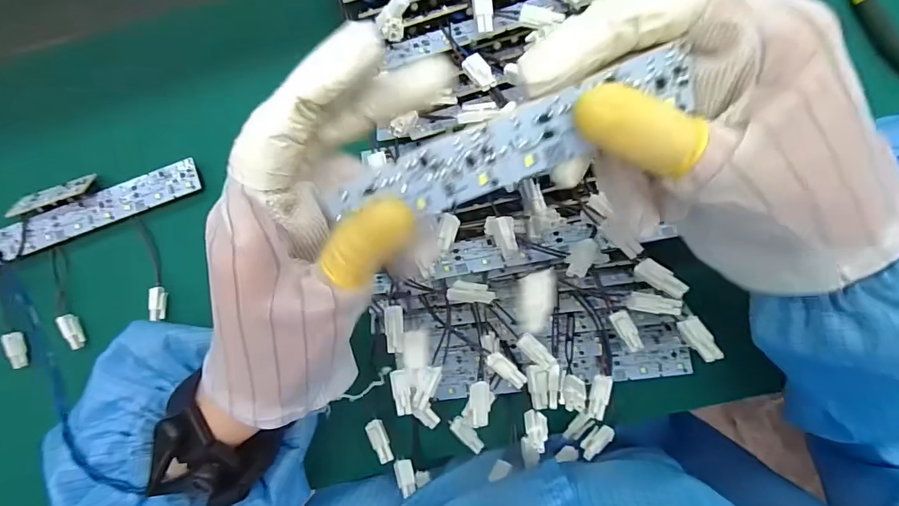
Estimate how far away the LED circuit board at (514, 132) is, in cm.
15.5
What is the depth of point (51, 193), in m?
0.313
